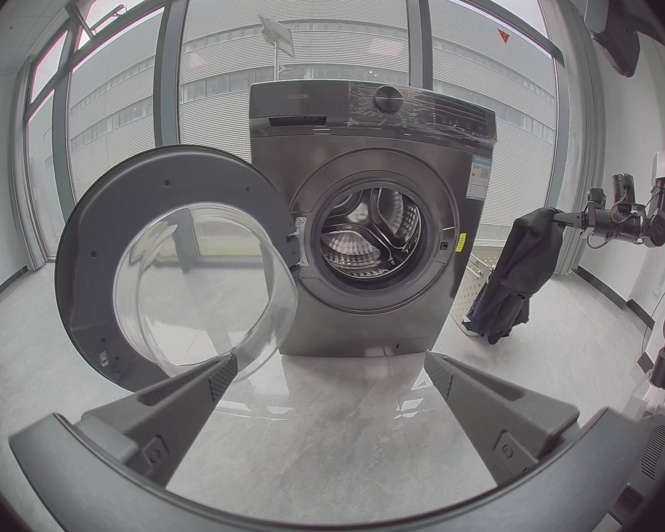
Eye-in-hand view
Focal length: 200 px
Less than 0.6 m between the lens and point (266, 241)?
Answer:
yep
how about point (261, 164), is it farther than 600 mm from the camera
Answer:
nope
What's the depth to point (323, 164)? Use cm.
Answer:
About 40.5 cm from the camera.
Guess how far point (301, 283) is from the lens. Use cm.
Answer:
Approximately 56.1 cm.
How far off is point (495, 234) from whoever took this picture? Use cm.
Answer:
137.6 cm, roughly.
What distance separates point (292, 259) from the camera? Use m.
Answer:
Somewhere near 0.453 m.
